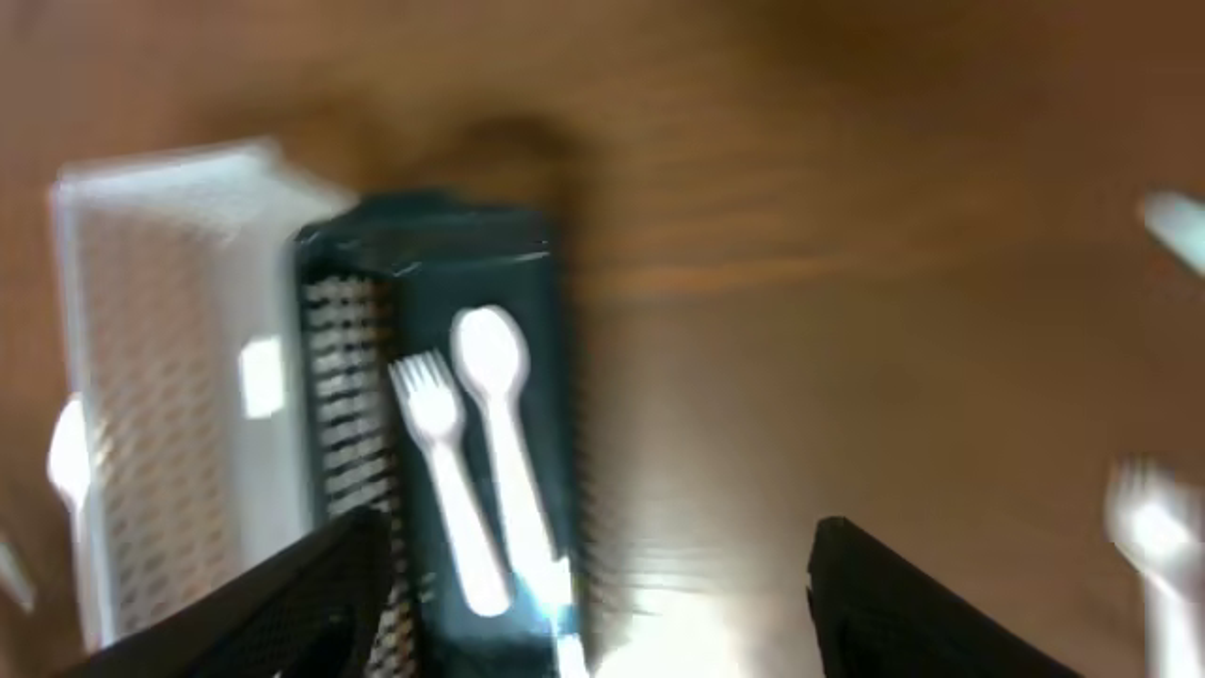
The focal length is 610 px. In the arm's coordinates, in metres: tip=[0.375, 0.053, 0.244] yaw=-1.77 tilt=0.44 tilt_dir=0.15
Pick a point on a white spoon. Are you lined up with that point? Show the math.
White spoon: at (486, 336)
Spot straight below the gripper: (670, 390)
Offset right in the image ≈ -0.104 m
Offset up in the image ≈ 0.030 m
Image right, in the arm's axes = (cos(yaw), sin(yaw)) = (cos(-1.77), sin(-1.77)) = (-0.198, -0.980)
Image up, in the arm's axes = (-sin(yaw), cos(yaw)) = (0.980, -0.198)
Move = offset right * image right + offset up * image up = -0.104 * (-0.198, -0.980) + 0.030 * (0.980, -0.198) = (0.050, 0.096) m
Target = tip + move = (0.375, 0.053) + (0.050, 0.096) = (0.425, 0.149) m
Length of the move = sqrt(0.050^2 + 0.096^2) = 0.108 m
Lined up (within 0.02 m)? 0.108 >= 0.02, so no
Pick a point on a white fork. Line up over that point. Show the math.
White fork: at (433, 413)
Spot straight below the gripper: (670, 390)
Offset right in the image ≈ -0.137 m
Offset up in the image ≈ -0.015 m
Image right, in the arm's axes = (cos(yaw), sin(yaw)) = (cos(-1.77), sin(-1.77)) = (-0.198, -0.980)
Image up, in the arm's axes = (-sin(yaw), cos(yaw)) = (0.980, -0.198)
Move = offset right * image right + offset up * image up = -0.137 * (-0.198, -0.980) + (-0.015) * (0.980, -0.198) = (0.012, 0.137) m
Target = tip + move = (0.375, 0.053) + (0.012, 0.137) = (0.387, 0.190) m
Length of the move = sqrt(0.012^2 + 0.137^2) = 0.138 m
Lined up already (within 0.02 m)? 0.138 >= 0.02, so no
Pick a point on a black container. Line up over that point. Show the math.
Black container: at (420, 257)
Spot straight below the gripper: (670, 390)
Offset right in the image ≈ -0.140 m
Offset up in the image ≈ 0.075 m
Image right, in the arm's axes = (cos(yaw), sin(yaw)) = (cos(-1.77), sin(-1.77)) = (-0.198, -0.980)
Image up, in the arm's axes = (-sin(yaw), cos(yaw)) = (0.980, -0.198)
Move = offset right * image right + offset up * image up = -0.140 * (-0.198, -0.980) + 0.075 * (0.980, -0.198) = (0.101, 0.122) m
Target = tip + move = (0.375, 0.053) + (0.101, 0.122) = (0.476, 0.175) m
Length of the move = sqrt(0.101^2 + 0.122^2) = 0.158 m
Lined up already (within 0.02 m)? 0.158 >= 0.02, so no
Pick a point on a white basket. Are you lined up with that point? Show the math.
White basket: at (177, 223)
Spot straight below the gripper: (670, 390)
Offset right in the image ≈ -0.289 m
Offset up in the image ≈ 0.096 m
Image right, in the arm's axes = (cos(yaw), sin(yaw)) = (cos(-1.77), sin(-1.77)) = (-0.198, -0.980)
Image up, in the arm's axes = (-sin(yaw), cos(yaw)) = (0.980, -0.198)
Move = offset right * image right + offset up * image up = -0.289 * (-0.198, -0.980) + 0.096 * (0.980, -0.198) = (0.151, 0.264) m
Target = tip + move = (0.375, 0.053) + (0.151, 0.264) = (0.526, 0.317) m
Length of the move = sqrt(0.151^2 + 0.264^2) = 0.304 m
Lined up (within 0.02 m)? 0.304 >= 0.02, so no
